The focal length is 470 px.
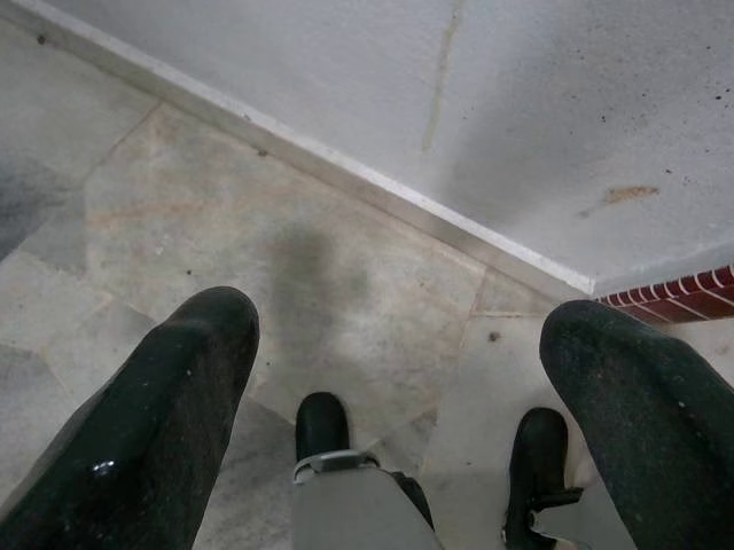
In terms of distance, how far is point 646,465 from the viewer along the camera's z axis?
0.07 meters

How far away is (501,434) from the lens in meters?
0.65

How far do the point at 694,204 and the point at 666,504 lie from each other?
372mm

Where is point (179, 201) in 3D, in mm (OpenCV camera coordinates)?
(-281, -107, 698)

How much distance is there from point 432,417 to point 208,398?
61.2 cm

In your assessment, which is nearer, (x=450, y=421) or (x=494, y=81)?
(x=494, y=81)

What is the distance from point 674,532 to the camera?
65 mm

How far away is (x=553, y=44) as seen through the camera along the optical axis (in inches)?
11.34

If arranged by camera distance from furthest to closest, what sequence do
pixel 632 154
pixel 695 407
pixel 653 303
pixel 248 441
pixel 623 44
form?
pixel 248 441
pixel 653 303
pixel 632 154
pixel 623 44
pixel 695 407

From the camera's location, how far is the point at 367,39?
1.230 ft

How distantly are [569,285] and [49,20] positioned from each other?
816 mm

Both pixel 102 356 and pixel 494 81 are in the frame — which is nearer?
pixel 494 81

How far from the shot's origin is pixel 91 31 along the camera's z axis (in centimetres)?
65.2

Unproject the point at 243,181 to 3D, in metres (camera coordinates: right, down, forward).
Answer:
(-0.187, -0.137, 0.705)

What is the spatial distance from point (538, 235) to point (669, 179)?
0.667ft

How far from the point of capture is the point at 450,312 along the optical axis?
67.5 cm

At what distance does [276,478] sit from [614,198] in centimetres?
52.6

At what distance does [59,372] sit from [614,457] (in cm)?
74.2

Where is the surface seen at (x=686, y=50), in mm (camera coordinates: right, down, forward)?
(170, -119, 249)

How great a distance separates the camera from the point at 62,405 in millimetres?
634

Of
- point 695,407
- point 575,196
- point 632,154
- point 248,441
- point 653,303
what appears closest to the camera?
point 695,407

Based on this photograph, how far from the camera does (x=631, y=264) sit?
499mm
